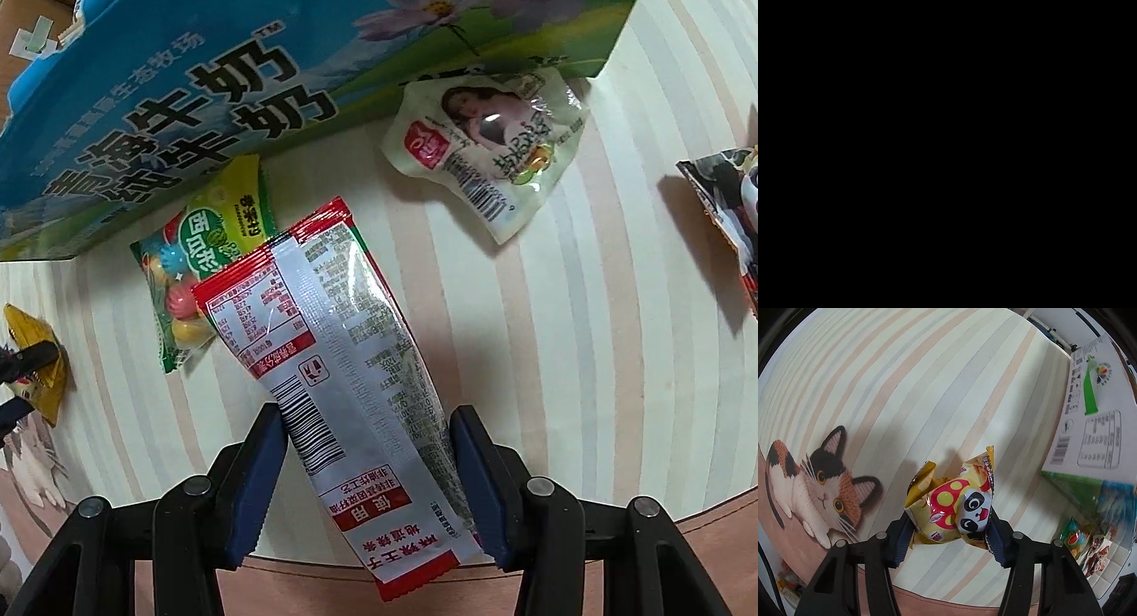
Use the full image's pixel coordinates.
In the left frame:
depth to the long red-and-silver snack packet seen at (333,382): 0.104 m
deeper of the blue-and-green milk carton box seen at (224,63) and the green candy bag seen at (204,248): The green candy bag
range to the white snack pouch seen at (486,143): 0.120 m
farther object (the yellow bag seen at (53,385) | point (563,551)): The yellow bag seen at (53,385)
